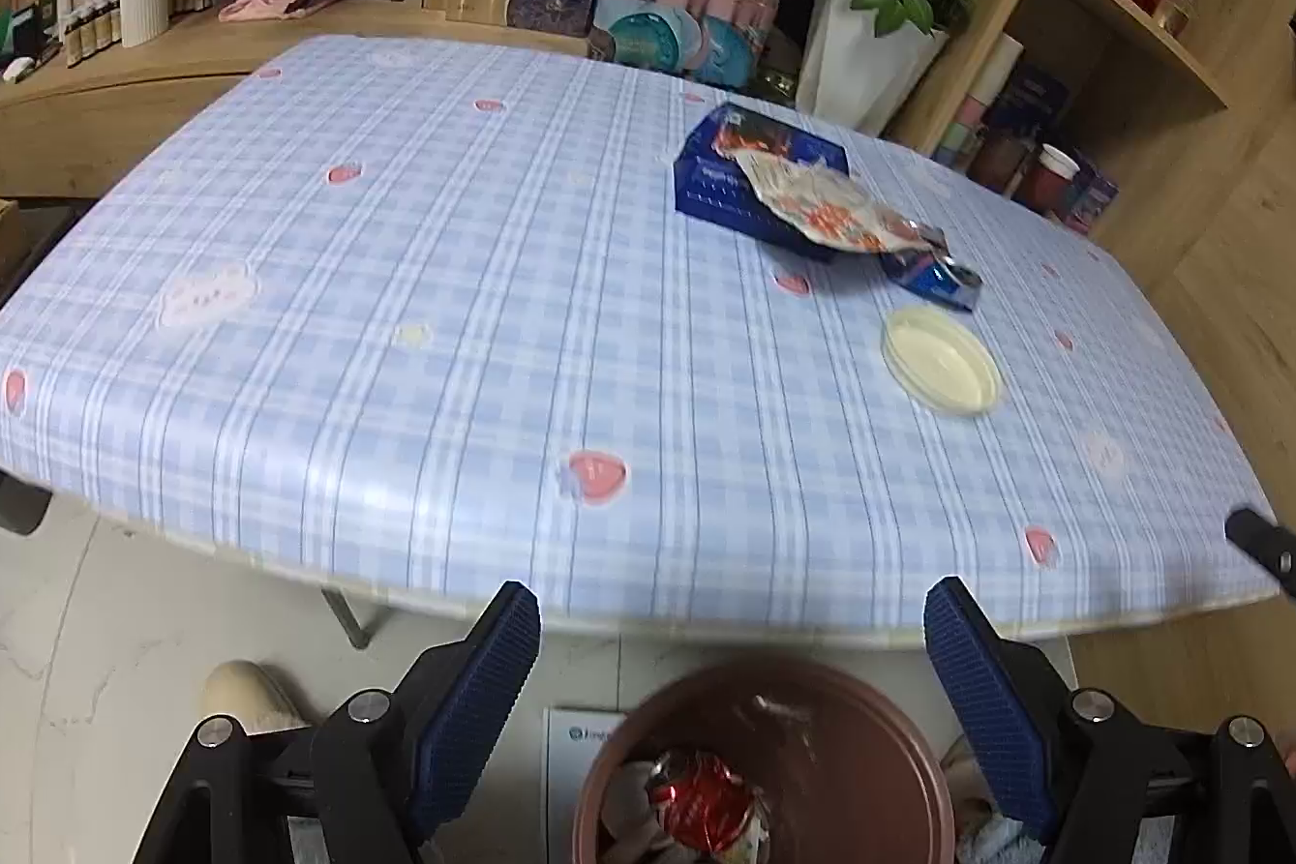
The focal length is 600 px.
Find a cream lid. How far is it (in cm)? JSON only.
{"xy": [941, 361], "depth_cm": 38.6}
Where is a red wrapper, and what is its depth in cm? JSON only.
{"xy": [706, 814], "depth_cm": 45.2}
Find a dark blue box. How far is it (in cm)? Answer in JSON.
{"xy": [733, 175], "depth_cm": 38.0}
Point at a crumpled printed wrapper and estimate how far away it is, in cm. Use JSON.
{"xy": [834, 214], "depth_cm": 37.5}
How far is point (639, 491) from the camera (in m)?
0.249
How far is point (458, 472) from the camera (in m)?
0.226
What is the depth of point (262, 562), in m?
0.196
